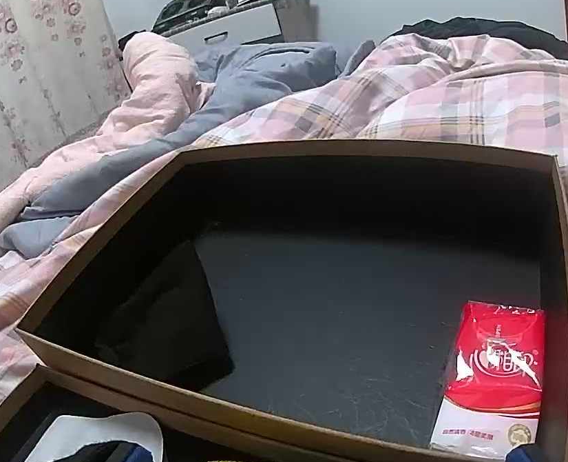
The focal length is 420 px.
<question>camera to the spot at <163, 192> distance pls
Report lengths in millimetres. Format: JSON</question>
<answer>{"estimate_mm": 378}</answer>
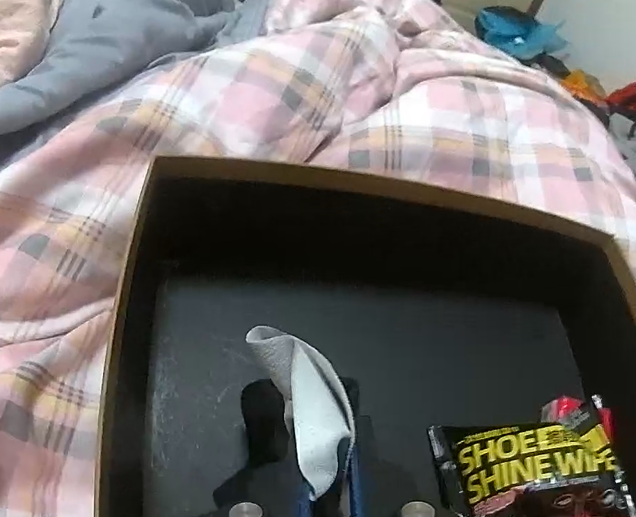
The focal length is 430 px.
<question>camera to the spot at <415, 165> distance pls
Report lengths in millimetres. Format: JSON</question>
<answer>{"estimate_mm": 301}</answer>
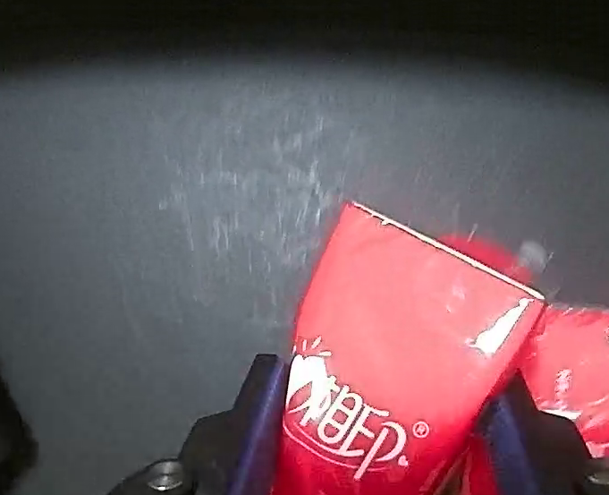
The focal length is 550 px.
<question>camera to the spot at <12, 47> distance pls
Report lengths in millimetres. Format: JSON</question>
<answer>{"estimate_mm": 226}</answer>
